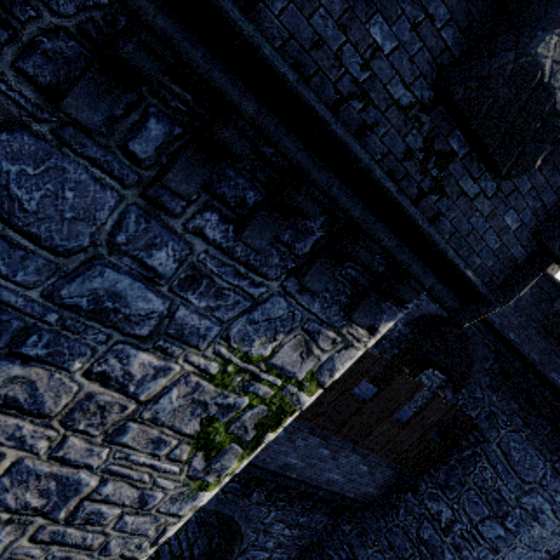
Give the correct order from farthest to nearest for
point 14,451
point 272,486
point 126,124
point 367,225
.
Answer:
1. point 272,486
2. point 14,451
3. point 367,225
4. point 126,124

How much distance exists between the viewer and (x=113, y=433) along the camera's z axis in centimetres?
632

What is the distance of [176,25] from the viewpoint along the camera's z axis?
135 inches

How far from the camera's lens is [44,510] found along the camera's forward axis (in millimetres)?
6622

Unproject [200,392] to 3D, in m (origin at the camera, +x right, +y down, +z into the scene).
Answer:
(-0.89, 1.19, 6.49)

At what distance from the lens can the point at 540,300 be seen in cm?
1619

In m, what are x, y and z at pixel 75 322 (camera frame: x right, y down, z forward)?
(-1.87, 0.35, 5.16)

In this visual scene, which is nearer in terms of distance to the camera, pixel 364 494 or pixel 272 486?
pixel 272 486

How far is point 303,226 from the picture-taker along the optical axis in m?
5.58

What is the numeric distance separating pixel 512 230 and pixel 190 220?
361cm

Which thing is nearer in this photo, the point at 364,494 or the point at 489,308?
the point at 489,308

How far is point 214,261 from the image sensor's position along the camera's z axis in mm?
5386

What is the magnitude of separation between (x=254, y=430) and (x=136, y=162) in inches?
164

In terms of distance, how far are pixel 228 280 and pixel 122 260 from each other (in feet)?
3.71

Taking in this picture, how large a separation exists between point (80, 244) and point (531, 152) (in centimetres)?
405

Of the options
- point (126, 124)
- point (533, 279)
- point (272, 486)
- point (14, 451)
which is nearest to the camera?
point (126, 124)

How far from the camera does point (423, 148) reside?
16.1 ft

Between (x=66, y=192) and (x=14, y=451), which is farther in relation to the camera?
(x=14, y=451)

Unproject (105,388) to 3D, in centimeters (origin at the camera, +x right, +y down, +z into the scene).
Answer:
(-177, 105, 584)

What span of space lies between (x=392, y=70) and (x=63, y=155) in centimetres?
266

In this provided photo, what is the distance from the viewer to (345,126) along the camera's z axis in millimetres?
4408

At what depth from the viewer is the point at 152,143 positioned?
4334 millimetres

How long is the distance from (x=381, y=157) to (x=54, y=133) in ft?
8.83
